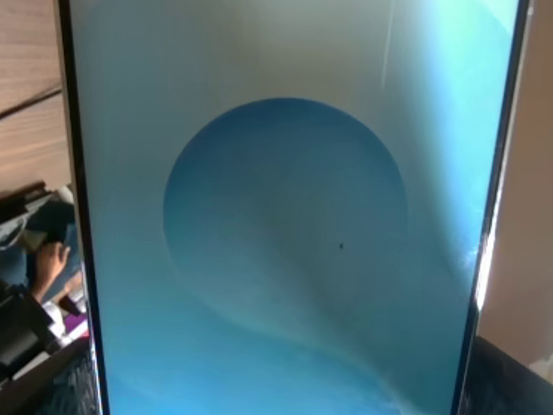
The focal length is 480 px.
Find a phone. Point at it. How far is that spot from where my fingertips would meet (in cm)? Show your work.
Where the fingertips would meet: pixel (275, 361), depth ~ 9.5 cm
Phone: pixel (290, 54), depth ~ 7.2 cm
Ahead = object depth - fingertip depth = 7.2 - 9.5 = -2.3 cm
Right of the fingertips ~ 0.2 cm
Down from the fingertips ~ -5.4 cm
Straight-line distance = sqrt(ahead**2 + right**2 + down**2) = sqrt((-2.3)**2 + 0.2**2 + (-5.4)**2) = 5.9 cm
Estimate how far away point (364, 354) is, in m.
0.088
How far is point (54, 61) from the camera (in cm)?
33.2
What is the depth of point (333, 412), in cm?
9.2
